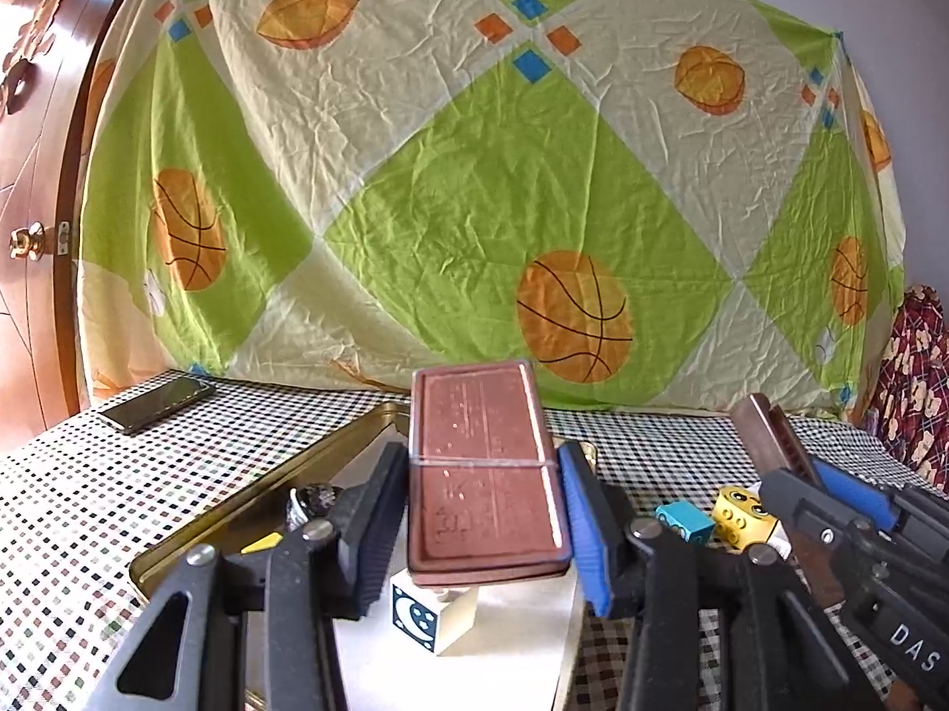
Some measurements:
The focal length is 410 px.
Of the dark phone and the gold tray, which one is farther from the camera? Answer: dark phone
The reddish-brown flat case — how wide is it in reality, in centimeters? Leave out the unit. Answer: 4.1
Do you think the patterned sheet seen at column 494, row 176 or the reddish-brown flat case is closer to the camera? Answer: reddish-brown flat case
